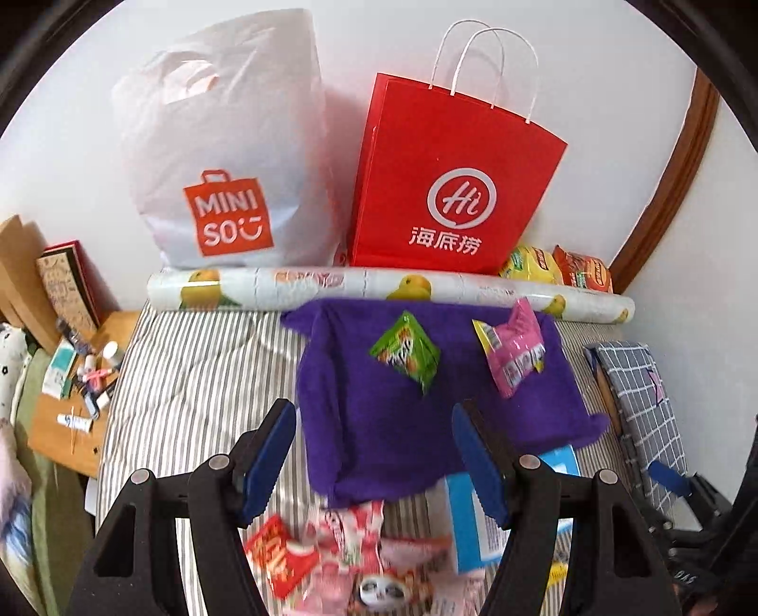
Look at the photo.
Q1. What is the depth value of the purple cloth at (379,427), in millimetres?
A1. 278 mm

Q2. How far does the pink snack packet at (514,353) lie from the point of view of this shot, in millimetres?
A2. 318 mm

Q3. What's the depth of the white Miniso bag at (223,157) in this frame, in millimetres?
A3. 201 mm

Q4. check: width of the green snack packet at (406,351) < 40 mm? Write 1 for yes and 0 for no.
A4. 0

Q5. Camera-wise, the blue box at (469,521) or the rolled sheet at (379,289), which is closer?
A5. The blue box

